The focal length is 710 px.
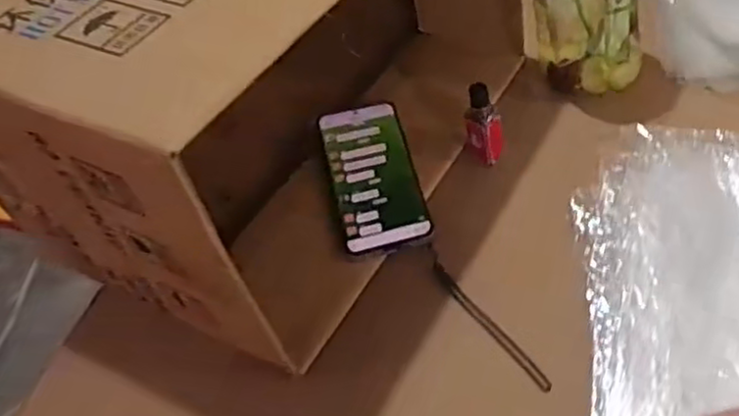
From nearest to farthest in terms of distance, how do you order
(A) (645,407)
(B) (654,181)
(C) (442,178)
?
(A) (645,407), (B) (654,181), (C) (442,178)

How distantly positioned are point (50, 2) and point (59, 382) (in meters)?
0.300

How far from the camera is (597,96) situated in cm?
67.9

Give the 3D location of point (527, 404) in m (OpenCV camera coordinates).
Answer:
(0.137, 0.165, 0.609)

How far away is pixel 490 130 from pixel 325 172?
15.1 centimetres

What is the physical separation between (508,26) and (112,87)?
391 millimetres

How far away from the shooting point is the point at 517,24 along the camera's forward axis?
2.303ft

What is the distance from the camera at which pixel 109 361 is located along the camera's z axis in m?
0.659

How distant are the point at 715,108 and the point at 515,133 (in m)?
0.199

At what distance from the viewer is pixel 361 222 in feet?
2.085

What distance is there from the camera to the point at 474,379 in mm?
602

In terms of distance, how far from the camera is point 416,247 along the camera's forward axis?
0.623 metres

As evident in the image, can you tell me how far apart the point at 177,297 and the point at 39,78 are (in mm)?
183

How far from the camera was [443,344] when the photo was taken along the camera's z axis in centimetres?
58.9

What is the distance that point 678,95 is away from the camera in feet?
2.151

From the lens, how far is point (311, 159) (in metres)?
0.683

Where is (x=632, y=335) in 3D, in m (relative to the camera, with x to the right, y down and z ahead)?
(0.194, 0.094, 0.510)

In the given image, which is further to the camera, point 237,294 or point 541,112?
point 541,112

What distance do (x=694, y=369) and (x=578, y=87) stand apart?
1.027 feet

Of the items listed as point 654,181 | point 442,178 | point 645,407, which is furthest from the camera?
point 442,178

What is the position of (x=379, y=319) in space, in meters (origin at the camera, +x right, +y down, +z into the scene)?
(0.015, 0.091, 0.626)

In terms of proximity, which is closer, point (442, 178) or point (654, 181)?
point (654, 181)

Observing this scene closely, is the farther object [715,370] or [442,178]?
[442,178]
